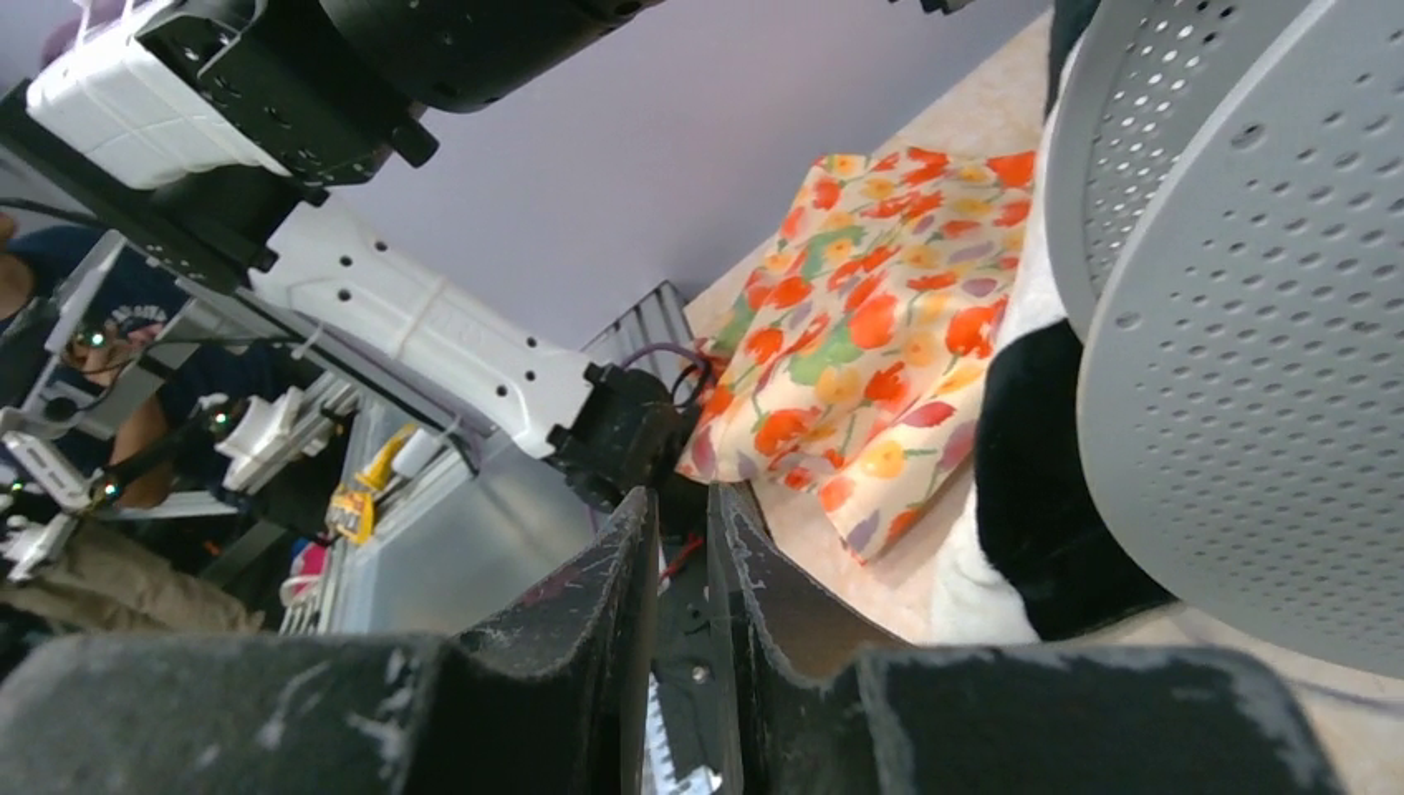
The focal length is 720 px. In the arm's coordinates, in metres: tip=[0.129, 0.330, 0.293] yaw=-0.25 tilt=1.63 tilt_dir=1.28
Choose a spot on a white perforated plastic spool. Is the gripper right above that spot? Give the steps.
White perforated plastic spool: pixel (1240, 401)
Where the gripper would land: below the picture
Offset right in the picture ≈ 0.095 m
Offset up in the picture ≈ -0.016 m (measured in the arm's xy plane; from this camera angle, the point appears above the landing spot)
Picture right, in the arm's axes = (cos(yaw), sin(yaw)) = (cos(-0.25), sin(-0.25)) = (0.969, -0.247)
Picture up, in the arm's axes = (-sin(yaw), cos(yaw)) = (0.247, 0.969)
Move = offset right * picture right + offset up * picture up = 0.095 * (0.969, -0.247) + (-0.016) * (0.247, 0.969) = (0.088, -0.039) m
Target = tip + move = (0.129, 0.330) + (0.088, -0.039) = (0.217, 0.291) m
Distance to move = sqrt(0.088^2 + (-0.039)^2) = 0.096 m
Lined up (within 0.02 m)? 0.096 >= 0.02, so no
